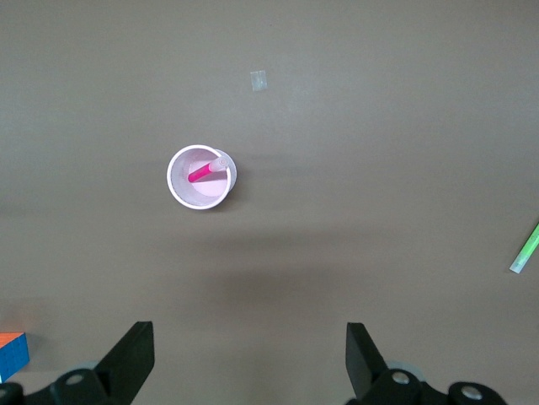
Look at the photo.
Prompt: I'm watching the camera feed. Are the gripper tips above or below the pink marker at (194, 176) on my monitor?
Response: The gripper tips appear below the pink marker at (194, 176) in the camera image.

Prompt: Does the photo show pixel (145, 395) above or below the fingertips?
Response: Pixel (145, 395) appears below the fingertips in the photo.

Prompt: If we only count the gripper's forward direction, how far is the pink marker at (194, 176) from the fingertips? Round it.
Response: About 37 cm, forward only.

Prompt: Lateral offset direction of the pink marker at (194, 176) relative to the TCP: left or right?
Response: From what I can see, left.

